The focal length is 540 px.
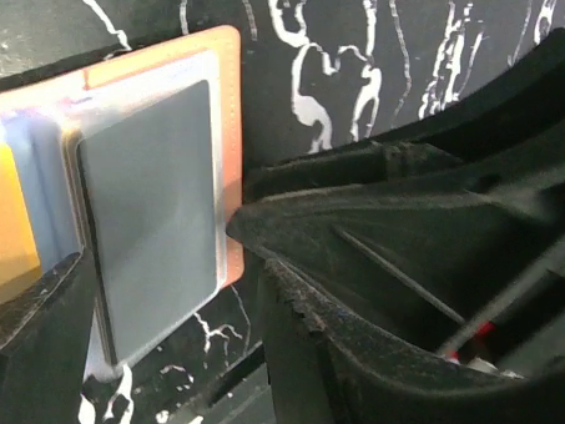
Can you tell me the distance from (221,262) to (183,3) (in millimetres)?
95

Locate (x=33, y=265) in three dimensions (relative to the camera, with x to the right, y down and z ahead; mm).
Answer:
(-68, 15, 139)

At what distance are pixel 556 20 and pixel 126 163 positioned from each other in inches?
15.46

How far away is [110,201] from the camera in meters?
0.152

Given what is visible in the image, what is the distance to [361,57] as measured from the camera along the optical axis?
0.824 feet

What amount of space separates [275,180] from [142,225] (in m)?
0.059

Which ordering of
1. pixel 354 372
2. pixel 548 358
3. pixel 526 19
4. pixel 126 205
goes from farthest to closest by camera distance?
pixel 526 19 → pixel 548 358 → pixel 126 205 → pixel 354 372

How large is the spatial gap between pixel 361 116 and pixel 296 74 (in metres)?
0.058

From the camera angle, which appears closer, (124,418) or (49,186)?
(49,186)

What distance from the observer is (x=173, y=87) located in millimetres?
161

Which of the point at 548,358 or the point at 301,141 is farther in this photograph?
the point at 301,141

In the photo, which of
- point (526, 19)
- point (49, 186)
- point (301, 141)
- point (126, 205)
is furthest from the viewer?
point (526, 19)

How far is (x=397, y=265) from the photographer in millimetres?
182

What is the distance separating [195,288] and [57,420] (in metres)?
0.096

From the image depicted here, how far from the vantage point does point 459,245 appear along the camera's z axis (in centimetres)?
17.5

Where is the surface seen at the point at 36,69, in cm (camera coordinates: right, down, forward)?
(-6.5, -3.8, 13.4)

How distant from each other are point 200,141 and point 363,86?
0.112 metres

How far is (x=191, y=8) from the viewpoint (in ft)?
0.551

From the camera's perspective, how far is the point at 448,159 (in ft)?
0.647

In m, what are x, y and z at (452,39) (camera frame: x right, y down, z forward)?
(0.091, -0.095, 0.315)

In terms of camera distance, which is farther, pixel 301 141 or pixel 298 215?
pixel 301 141

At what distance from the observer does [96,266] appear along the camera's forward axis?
15.6 cm

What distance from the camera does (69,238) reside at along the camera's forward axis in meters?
0.146
